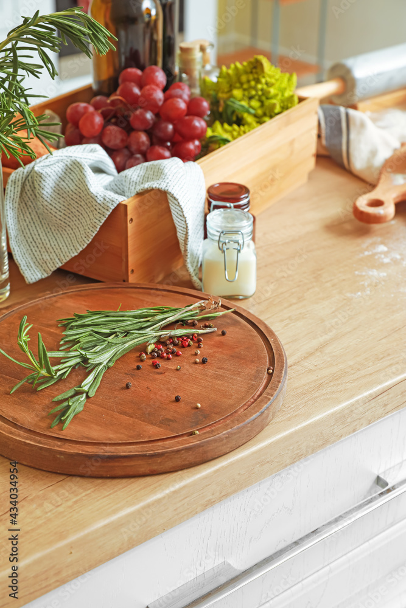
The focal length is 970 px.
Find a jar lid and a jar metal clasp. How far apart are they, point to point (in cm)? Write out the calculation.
Jar lid: at (229, 223), depth ≈ 108.8 cm
Jar metal clasp: at (227, 248), depth ≈ 108.9 cm
Gap across the image ≈ 2.8 cm
Depth gap = 108.9 - 108.8 = 0.1 cm
Total distance = sqrt(gap across the image^2 + depth gap^2) = sqrt(2.8^2 + 0.1^2) = 2.8 cm
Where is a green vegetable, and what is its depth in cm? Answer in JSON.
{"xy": [246, 98], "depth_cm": 133.1}
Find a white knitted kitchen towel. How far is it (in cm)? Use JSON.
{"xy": [87, 200], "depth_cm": 109.0}
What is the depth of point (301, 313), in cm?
109.8
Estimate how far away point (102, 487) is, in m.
0.864
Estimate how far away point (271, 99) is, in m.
1.333
